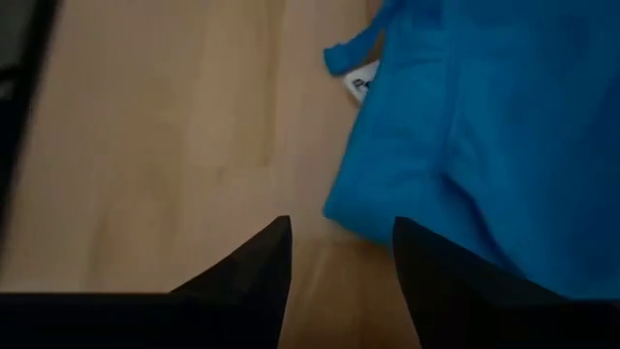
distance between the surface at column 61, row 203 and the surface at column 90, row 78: 7.3 cm.
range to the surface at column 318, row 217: 14.5 cm.
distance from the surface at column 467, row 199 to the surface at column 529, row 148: 3.6 cm.
